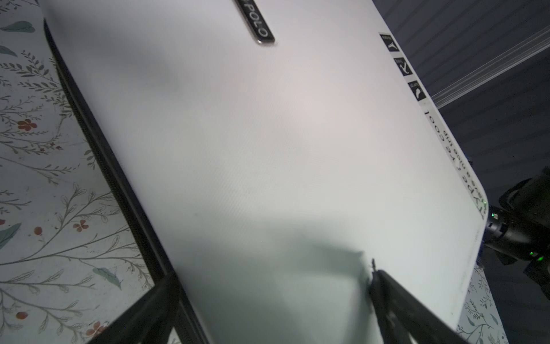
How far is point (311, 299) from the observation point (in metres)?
0.085

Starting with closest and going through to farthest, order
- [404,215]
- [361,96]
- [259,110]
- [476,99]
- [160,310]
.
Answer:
1. [160,310]
2. [259,110]
3. [404,215]
4. [361,96]
5. [476,99]

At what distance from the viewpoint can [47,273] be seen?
0.642ft

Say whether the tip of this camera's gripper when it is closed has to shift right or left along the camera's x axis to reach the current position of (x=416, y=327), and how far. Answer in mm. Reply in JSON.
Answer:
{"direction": "right", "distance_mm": 49}

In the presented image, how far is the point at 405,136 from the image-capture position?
6.35 inches

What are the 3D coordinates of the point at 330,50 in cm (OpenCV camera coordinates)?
(4.3, -8.8, 15.0)

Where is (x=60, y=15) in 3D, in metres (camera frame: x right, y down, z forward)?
(-0.091, -0.062, 0.082)

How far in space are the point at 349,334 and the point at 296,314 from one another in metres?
0.029

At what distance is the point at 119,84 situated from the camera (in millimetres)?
80

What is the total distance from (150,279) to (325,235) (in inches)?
9.24

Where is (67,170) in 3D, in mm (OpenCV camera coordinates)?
(-245, -2, 227)

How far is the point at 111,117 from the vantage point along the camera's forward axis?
2.98 inches

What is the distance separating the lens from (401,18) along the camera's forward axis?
49.1cm

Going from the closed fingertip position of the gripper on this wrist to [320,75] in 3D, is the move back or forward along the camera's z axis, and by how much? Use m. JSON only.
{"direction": "forward", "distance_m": 0.039}

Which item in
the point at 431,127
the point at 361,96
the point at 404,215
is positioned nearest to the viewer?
the point at 404,215

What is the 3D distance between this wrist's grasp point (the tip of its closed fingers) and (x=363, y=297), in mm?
45

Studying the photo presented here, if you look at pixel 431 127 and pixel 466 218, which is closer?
pixel 466 218

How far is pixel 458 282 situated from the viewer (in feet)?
0.432

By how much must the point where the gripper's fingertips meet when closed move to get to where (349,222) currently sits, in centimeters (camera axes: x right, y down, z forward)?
(4.0, -2.6, 1.0)

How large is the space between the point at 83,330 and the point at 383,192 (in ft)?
1.003

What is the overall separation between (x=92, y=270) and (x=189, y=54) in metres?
0.248

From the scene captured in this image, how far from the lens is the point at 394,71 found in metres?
0.195

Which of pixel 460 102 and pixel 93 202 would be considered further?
pixel 460 102

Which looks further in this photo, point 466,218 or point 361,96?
point 466,218

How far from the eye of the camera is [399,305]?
0.074 metres

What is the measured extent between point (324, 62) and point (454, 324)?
180 mm

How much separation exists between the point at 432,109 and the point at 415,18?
1.477ft
